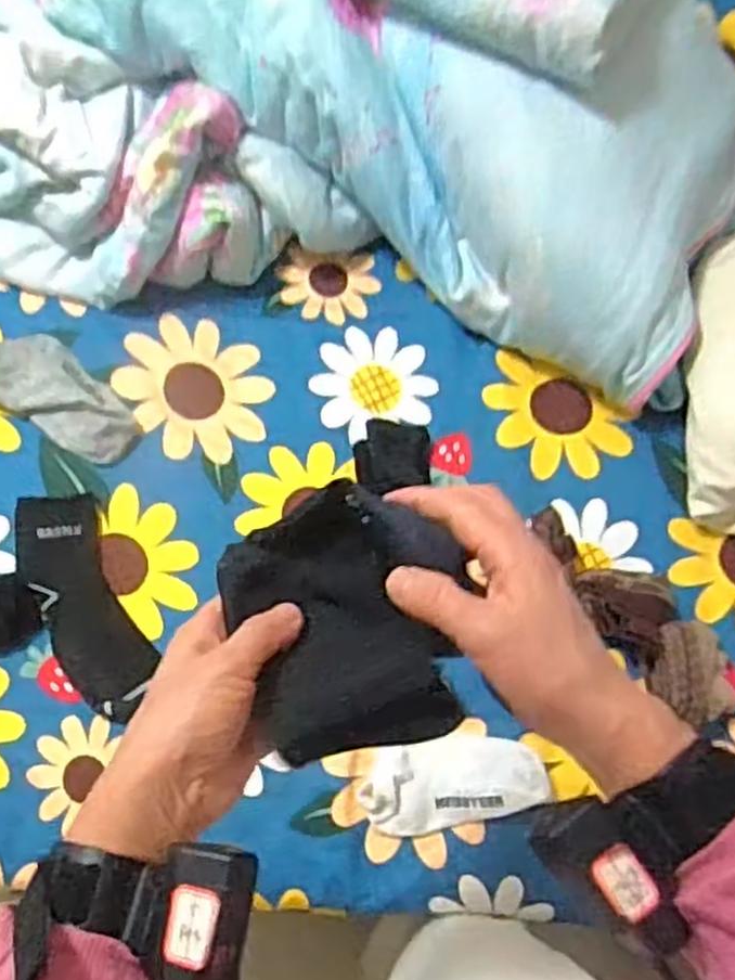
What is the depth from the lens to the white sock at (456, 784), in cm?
72.8
